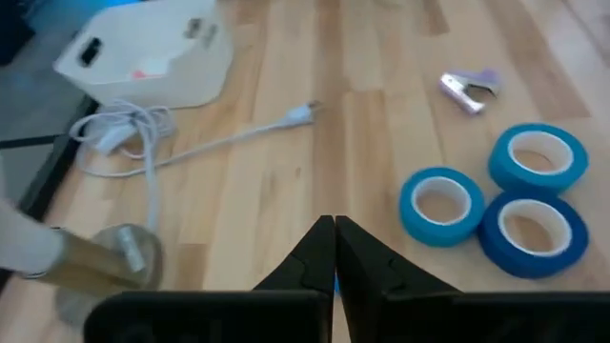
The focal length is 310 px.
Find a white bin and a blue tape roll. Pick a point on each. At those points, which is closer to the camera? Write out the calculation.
White bin: pixel (157, 63), depth: about 47.5 cm
Blue tape roll: pixel (443, 180), depth: about 25.0 cm
Comparison: 25.0 < 47.5
Closer to the camera: blue tape roll
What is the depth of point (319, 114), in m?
0.350
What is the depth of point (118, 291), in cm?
26.6
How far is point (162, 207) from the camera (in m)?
0.327
